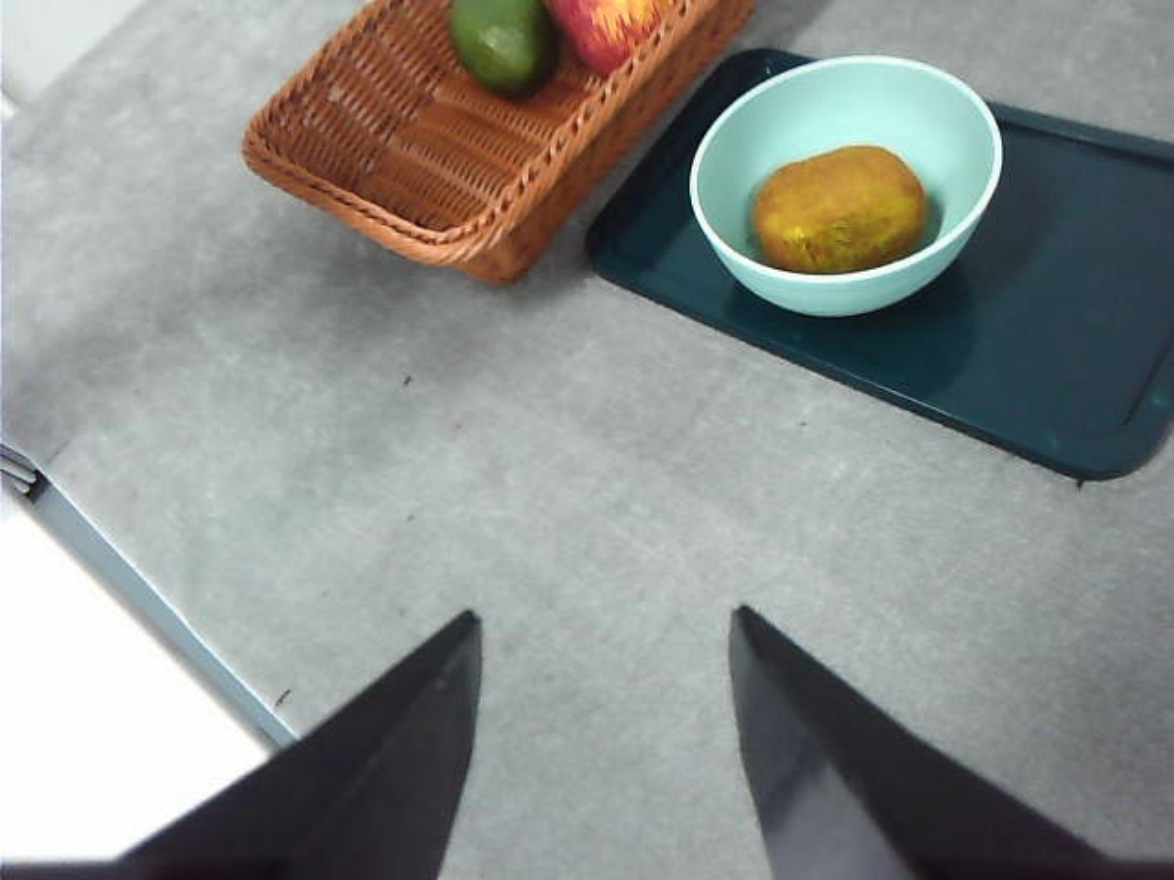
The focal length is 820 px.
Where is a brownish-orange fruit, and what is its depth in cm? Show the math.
Location: (841, 208)
Edges: (751, 227), (927, 195)
Apparent size = √((927 - 751)² + (227 - 195)²) = 179 px
Real size ≈ 7.2 cm
Distance from the camera = focal length · real size / apparent size = 820 · 7.2 / 179 = 33.0 cm
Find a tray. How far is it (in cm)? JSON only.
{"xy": [1046, 349], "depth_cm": 33.3}
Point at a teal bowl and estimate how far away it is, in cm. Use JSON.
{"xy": [743, 215], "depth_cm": 37.3}
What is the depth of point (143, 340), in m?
0.49
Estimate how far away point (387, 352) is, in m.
0.43
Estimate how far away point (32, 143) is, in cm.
63.2
